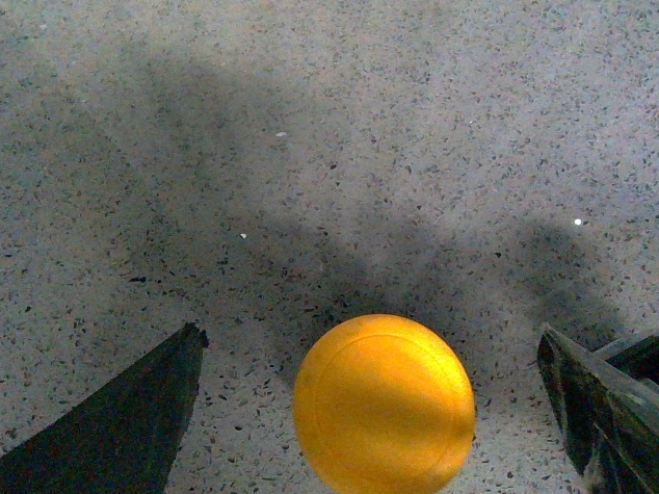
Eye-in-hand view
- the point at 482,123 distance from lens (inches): 8.1
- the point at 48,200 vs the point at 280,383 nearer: point at 280,383
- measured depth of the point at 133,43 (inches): 9.1
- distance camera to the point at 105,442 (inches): 2.6
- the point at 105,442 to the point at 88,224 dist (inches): 5.7
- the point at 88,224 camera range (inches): 7.2
